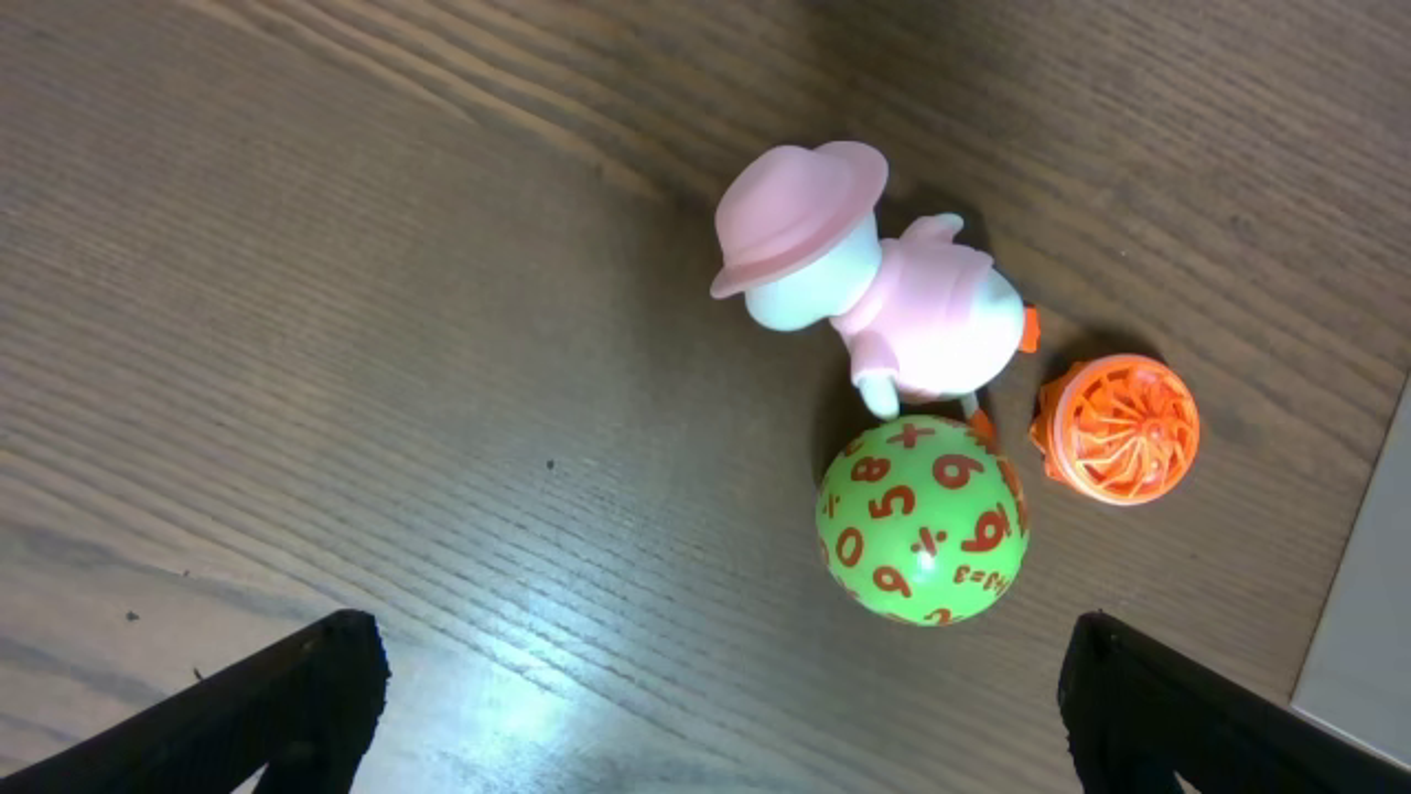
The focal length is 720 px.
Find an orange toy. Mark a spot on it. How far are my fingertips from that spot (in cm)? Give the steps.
Where the fingertips would meet: at (702, 651), depth ≈ 9.5 cm
Orange toy: at (1114, 431), depth ≈ 24.4 cm
Forward = object depth - fingertip depth = 24.4 - 9.5 = 14.9 cm
Right of the fingertips ≈ 14.0 cm
Down from the fingertips ≈ -2.2 cm
Distance = √(forward² + right² + down²) = √(14.9² + 14.0² + (-2.2)²) = 20.6 cm
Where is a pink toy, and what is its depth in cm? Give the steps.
Location: (933, 320)
Opposite edges: (737, 180), (998, 373)
Apparent size = √((998 - 737)² + (373 - 180)²) = 325 px
Actual size ≈ 10.3 cm
Depth = focal length · actual size / apparent size = 720 · 10.3 / 325 = 22.8 cm
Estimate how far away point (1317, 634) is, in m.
0.276
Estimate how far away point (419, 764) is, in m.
0.258
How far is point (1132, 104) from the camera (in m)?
0.269
